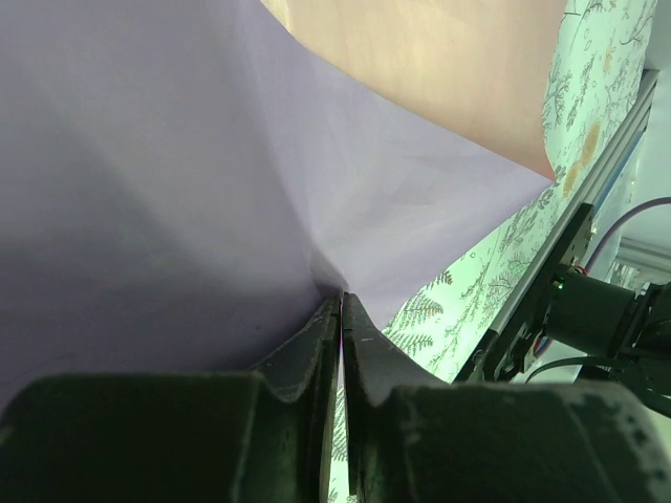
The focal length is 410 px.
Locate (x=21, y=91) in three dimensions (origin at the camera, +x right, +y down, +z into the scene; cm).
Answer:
(-5.5, -2.7, 6.9)

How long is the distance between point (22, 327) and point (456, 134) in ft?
0.537

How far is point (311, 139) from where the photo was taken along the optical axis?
11.9 centimetres

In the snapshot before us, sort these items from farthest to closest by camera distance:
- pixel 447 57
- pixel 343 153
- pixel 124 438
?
pixel 447 57 > pixel 343 153 > pixel 124 438

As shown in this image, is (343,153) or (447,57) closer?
(343,153)

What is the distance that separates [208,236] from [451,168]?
0.111 meters

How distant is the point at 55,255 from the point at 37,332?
1.7 cm

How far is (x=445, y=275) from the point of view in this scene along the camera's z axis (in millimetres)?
216

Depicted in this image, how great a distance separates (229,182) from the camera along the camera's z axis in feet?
0.340

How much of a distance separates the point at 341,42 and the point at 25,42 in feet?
0.248

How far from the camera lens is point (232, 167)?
4.05 inches

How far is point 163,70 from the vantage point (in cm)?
8.4

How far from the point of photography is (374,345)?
0.097 m

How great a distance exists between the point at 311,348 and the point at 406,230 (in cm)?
8.3

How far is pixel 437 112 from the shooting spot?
0.537 feet

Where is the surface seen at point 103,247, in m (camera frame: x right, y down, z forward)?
(-0.051, -0.001, 0.087)

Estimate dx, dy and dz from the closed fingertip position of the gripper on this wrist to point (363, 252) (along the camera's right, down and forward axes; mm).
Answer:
(10, -20, 3)

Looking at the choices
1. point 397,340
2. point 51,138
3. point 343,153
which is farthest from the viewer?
point 397,340

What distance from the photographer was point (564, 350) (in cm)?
40.5

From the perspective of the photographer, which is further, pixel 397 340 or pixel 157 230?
pixel 397 340

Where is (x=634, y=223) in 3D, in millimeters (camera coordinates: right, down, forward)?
(449, -44, 623)

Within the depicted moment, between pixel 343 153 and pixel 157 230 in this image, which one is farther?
pixel 343 153

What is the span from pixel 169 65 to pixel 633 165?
23.70 inches

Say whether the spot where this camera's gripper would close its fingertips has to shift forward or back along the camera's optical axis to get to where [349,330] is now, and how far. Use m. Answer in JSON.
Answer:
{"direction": "back", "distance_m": 0.042}

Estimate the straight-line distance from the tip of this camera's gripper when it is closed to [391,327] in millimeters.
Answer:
52

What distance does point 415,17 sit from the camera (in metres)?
0.136

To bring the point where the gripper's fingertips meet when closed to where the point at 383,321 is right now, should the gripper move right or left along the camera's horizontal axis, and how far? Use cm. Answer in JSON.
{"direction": "right", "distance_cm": 2.0}
